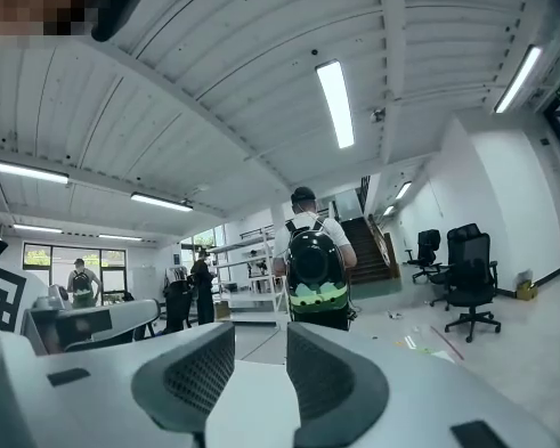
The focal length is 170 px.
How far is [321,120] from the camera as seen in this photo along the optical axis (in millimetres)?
2143

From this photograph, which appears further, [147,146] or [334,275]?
[147,146]

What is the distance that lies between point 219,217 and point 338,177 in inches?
114.65

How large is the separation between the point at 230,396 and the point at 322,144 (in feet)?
9.827

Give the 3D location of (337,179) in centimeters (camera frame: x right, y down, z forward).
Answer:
(117.3, -91.4, 346.6)

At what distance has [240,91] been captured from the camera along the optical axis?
153.9 cm

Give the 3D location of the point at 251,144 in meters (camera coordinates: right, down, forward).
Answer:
(-0.391, -1.152, 2.350)

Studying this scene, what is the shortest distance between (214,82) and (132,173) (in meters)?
1.964

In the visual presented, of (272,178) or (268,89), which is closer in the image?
(268,89)

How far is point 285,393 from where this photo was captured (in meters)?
0.375

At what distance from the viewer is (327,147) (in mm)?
2727

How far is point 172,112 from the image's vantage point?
4.971 ft

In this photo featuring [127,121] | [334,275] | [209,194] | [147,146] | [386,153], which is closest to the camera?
[334,275]

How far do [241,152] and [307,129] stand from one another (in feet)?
3.182

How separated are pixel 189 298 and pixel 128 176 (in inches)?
86.78

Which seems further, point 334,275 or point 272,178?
point 272,178

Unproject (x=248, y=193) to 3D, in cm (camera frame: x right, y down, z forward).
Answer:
(-69.6, -68.4, 373.5)

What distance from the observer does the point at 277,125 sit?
2119 mm

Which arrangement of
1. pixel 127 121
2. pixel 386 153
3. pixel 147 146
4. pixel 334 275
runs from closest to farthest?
pixel 334 275 < pixel 127 121 < pixel 147 146 < pixel 386 153

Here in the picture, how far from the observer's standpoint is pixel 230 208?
4.291 meters

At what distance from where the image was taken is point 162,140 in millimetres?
1820

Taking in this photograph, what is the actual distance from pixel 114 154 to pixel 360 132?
359.1 centimetres

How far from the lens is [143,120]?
1.445 metres
